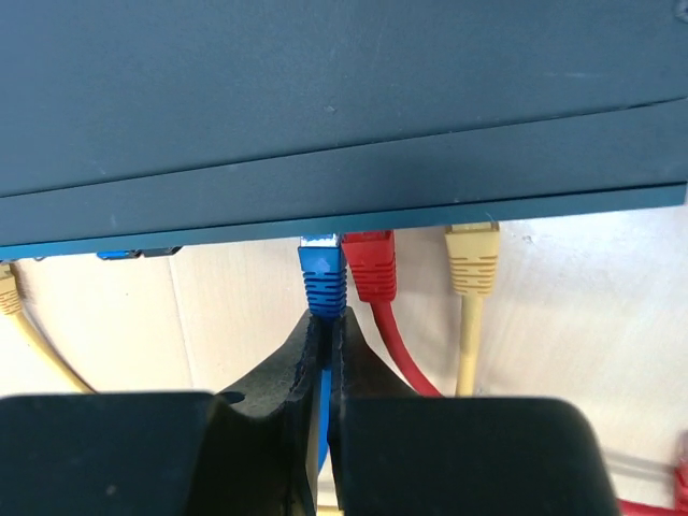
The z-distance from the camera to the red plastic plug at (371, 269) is 11.7 cm.
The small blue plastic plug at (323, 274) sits 12.2 cm from the camera.
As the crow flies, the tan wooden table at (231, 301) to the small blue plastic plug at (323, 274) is 6.9 cm.
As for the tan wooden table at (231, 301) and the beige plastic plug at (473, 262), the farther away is the tan wooden table.
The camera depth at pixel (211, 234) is 11.0 cm.
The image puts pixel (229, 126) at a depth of 8.9 cm.
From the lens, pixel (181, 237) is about 11.3 cm away.
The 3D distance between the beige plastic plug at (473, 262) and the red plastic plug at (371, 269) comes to 2.7 cm.
